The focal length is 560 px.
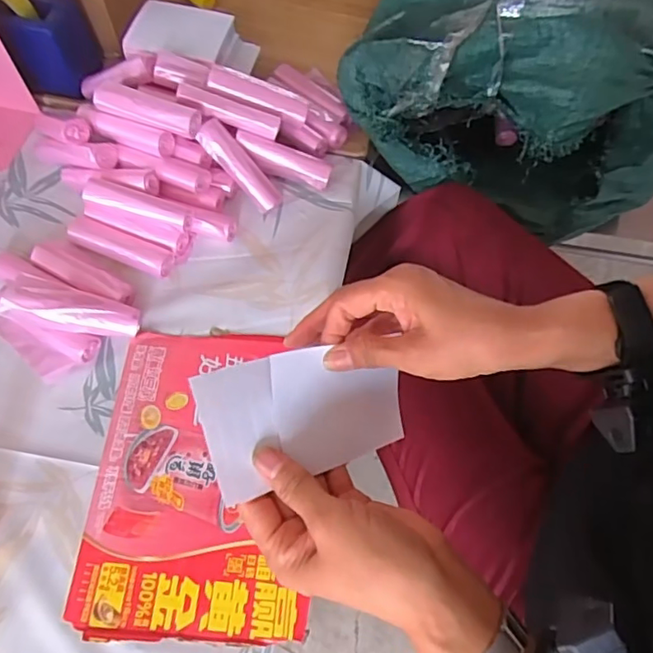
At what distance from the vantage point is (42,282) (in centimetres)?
55.3

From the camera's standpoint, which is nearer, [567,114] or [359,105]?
[567,114]

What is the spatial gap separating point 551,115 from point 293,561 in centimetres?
53.3

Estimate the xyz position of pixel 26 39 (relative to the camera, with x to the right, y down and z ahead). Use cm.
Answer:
(-35.4, -34.0, 66.6)

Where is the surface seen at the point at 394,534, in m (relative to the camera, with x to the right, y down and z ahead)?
(0.037, 0.113, 0.307)

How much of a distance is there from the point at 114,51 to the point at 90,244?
310 mm

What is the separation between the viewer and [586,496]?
405 mm

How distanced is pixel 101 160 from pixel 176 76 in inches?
5.17

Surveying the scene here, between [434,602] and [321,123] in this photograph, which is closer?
[434,602]

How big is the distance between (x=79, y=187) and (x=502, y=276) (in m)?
0.49

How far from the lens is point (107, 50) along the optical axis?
2.483 feet

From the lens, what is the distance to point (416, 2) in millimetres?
758

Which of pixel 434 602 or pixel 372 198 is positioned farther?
pixel 372 198

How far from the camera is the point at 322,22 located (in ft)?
2.68

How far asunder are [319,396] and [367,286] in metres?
0.08

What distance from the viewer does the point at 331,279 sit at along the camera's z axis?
2.042 ft

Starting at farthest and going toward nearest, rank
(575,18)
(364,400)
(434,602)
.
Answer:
1. (575,18)
2. (364,400)
3. (434,602)

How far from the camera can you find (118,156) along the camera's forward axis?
642 millimetres

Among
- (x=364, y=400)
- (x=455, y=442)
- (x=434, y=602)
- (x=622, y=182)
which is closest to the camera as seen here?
(x=434, y=602)

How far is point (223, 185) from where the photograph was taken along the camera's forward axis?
65.1cm

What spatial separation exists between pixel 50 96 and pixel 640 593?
2.655ft

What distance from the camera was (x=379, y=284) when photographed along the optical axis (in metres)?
0.36

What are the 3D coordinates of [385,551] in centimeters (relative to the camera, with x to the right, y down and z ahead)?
(3.1, 11.8, 29.6)
